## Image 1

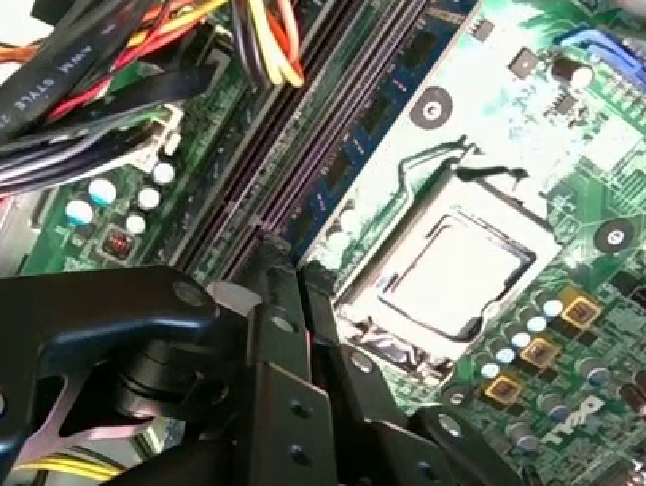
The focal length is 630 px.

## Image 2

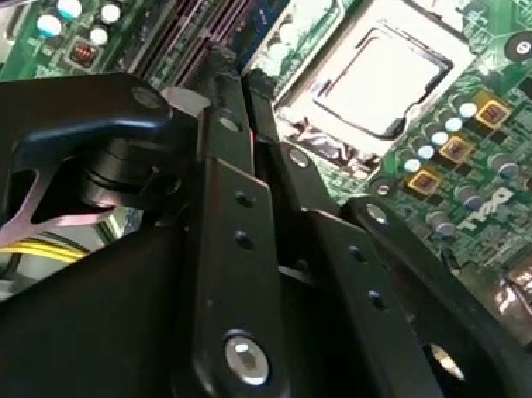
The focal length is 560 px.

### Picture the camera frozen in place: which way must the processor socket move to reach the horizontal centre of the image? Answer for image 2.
left

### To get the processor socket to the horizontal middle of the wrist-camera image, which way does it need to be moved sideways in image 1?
left

